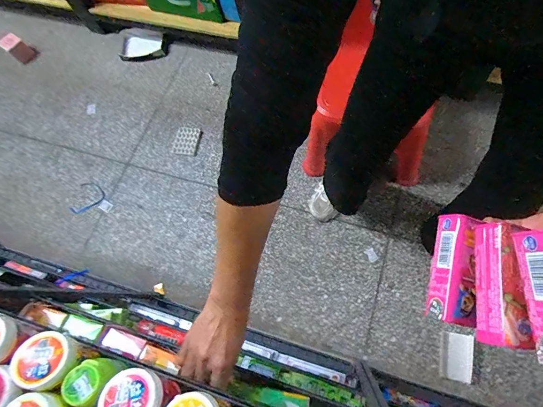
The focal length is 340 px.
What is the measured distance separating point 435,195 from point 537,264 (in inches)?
36.25

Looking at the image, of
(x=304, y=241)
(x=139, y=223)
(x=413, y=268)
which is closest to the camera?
(x=413, y=268)

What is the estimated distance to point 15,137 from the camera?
148.1cm

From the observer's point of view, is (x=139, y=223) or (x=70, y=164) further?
(x=70, y=164)

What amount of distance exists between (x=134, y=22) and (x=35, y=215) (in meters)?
0.993

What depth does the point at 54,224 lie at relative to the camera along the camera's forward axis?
1303 millimetres

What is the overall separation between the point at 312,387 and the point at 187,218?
78.3 cm

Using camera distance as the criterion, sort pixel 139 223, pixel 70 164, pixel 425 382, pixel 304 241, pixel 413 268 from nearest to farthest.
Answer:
pixel 425 382 < pixel 413 268 < pixel 304 241 < pixel 139 223 < pixel 70 164

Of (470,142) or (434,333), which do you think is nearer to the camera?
(434,333)

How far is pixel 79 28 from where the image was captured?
163.8cm

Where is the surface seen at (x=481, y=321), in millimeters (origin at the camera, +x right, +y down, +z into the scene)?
(177, 100, 269)

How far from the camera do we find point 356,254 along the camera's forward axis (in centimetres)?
106.9

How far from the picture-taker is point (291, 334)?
1020 mm

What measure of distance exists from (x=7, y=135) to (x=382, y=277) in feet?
5.283

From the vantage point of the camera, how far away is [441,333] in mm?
940

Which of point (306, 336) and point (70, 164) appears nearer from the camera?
point (306, 336)

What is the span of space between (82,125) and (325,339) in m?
1.266

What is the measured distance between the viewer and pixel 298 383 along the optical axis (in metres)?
0.582

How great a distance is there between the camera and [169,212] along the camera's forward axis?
1247 mm

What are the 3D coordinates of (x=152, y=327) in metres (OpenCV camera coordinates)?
(-0.222, 0.235, 0.659)

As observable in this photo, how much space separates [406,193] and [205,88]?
884 millimetres

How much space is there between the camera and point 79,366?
1.194 feet

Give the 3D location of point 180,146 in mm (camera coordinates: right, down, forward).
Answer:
(-342, -218, 1322)
